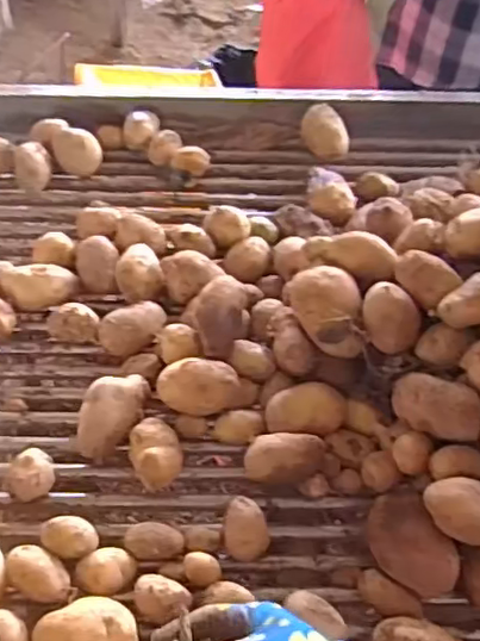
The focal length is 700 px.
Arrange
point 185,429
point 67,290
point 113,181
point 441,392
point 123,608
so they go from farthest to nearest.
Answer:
point 113,181 → point 67,290 → point 185,429 → point 441,392 → point 123,608

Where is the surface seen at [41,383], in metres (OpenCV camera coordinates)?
(-0.230, 0.074, 0.789)

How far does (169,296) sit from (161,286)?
16mm

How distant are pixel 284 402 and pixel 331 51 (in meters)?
0.93

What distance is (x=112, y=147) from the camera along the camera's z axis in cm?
107.9

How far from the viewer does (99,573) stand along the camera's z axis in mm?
624

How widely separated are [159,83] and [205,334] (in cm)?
89.5

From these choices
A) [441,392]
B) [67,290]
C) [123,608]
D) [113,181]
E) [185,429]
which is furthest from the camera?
[113,181]

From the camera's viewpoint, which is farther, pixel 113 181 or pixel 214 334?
pixel 113 181

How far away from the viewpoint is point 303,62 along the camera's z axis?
4.956 feet

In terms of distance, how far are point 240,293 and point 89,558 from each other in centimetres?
33.0

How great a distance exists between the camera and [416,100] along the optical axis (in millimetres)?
1148

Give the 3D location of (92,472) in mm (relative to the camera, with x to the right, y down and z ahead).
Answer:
(-157, 162, 720)

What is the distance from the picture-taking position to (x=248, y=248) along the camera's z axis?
90.3cm

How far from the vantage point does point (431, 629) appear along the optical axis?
0.60m

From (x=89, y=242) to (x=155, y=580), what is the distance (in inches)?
17.53

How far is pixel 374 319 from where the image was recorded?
75.2 cm

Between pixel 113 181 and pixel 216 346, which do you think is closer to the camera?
pixel 216 346

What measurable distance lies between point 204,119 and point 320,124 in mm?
185

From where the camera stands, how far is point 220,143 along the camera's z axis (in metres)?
1.11

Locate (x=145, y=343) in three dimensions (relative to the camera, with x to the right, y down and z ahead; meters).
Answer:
(-0.111, 0.029, 0.811)

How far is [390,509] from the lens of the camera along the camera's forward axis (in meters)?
0.69

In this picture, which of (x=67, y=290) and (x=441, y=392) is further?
(x=67, y=290)
